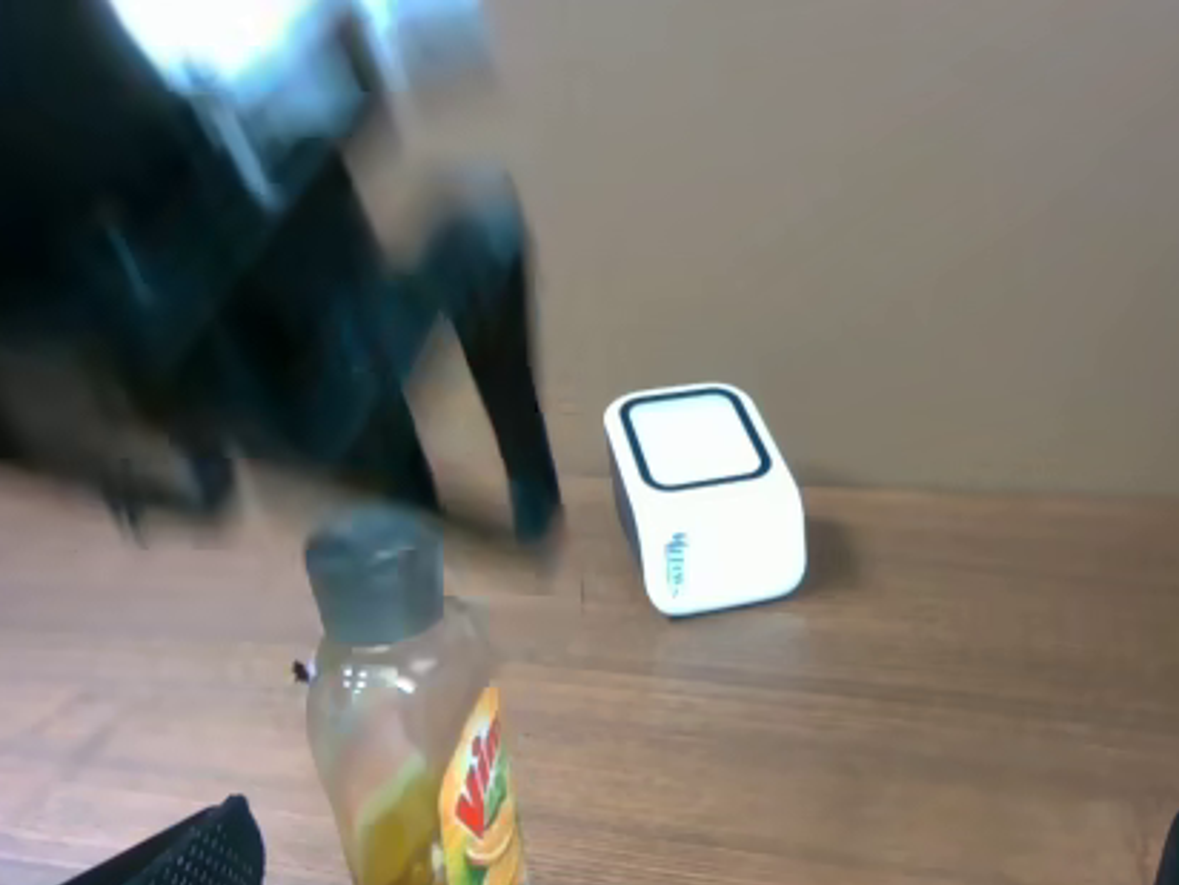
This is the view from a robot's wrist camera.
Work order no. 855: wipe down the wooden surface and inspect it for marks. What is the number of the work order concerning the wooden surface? Work order no. 855
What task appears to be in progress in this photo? Handling a bottle near a scanner
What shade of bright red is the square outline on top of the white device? The square outline on top of the white device is dark, nearly black, rather than bright red.
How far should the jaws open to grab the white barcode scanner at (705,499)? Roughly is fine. 91 millimetres
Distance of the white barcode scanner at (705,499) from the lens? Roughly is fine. 481 millimetres
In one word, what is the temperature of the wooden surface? Unknown
